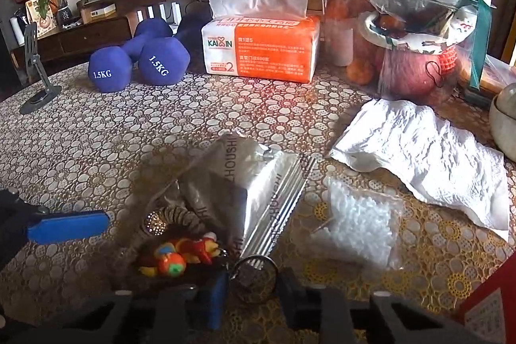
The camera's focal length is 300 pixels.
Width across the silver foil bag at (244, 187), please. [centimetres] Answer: 6.9 centimetres
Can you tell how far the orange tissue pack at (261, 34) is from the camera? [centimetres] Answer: 28.6 centimetres
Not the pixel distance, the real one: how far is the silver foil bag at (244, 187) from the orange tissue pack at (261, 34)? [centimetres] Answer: 21.3 centimetres
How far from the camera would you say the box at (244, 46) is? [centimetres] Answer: 30.2 centimetres
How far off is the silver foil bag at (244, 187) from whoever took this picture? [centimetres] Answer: 16.7 centimetres
